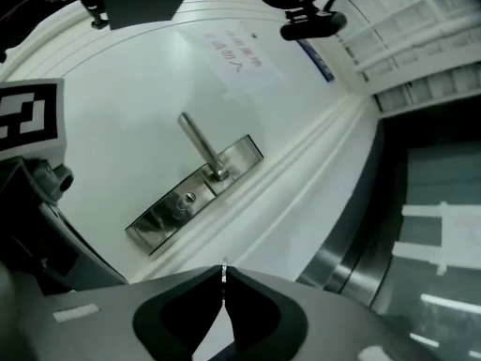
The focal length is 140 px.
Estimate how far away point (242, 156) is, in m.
0.312
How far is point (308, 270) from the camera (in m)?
0.362
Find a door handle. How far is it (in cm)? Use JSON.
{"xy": [196, 136], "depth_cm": 21.0}
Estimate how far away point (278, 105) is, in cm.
35.8
